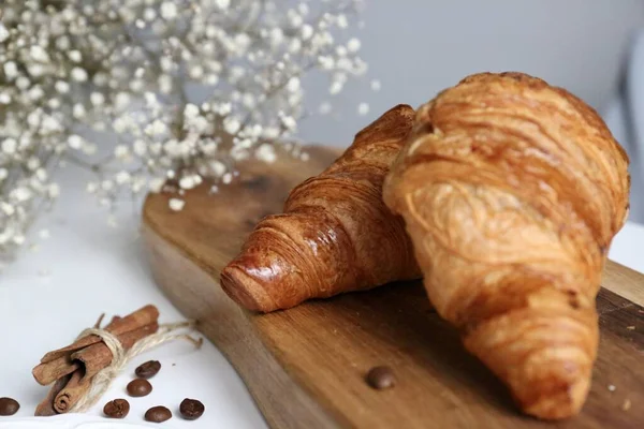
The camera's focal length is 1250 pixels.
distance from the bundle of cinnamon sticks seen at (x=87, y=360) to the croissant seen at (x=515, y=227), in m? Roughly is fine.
Best guess: 0.19 m.

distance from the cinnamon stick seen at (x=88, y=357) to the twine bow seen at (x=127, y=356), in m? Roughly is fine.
Best guess: 0.02 m.

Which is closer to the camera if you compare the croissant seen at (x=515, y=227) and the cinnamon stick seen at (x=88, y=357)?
It looks like the croissant is nearer.

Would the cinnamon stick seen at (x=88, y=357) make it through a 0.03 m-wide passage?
yes

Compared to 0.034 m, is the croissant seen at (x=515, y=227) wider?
yes

